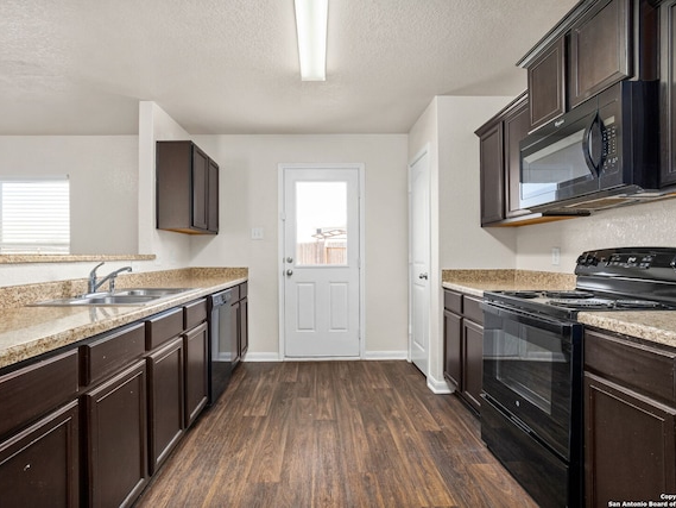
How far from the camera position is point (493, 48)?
252 centimetres

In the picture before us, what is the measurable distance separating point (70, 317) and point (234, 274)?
8.71ft

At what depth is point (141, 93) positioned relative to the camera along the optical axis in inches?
123

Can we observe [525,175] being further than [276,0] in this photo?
Yes

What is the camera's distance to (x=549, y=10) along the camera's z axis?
2144 millimetres

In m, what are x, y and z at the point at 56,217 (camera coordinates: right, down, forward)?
(-3.04, -0.40, 4.24)

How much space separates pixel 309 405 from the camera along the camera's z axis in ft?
9.53

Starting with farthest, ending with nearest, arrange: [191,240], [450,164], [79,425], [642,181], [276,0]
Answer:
1. [191,240]
2. [450,164]
3. [276,0]
4. [642,181]
5. [79,425]

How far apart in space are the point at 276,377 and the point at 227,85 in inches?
97.2

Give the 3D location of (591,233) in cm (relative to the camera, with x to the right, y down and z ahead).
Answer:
(152, -12, 242)

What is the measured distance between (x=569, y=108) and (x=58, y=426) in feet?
7.76

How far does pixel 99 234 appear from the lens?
4.21 m

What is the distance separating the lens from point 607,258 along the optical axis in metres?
2.14

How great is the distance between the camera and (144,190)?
3248 mm

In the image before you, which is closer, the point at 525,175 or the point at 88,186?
the point at 525,175

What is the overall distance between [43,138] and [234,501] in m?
4.29

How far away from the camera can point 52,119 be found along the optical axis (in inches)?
146

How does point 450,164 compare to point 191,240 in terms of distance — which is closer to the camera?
point 450,164

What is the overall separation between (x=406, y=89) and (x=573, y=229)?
5.14 feet

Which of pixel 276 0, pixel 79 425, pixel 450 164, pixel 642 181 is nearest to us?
pixel 79 425

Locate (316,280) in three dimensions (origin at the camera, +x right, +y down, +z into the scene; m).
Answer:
(-0.23, 0.27, 4.15)

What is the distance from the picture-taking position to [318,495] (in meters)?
1.82

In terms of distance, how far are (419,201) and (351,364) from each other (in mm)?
1733
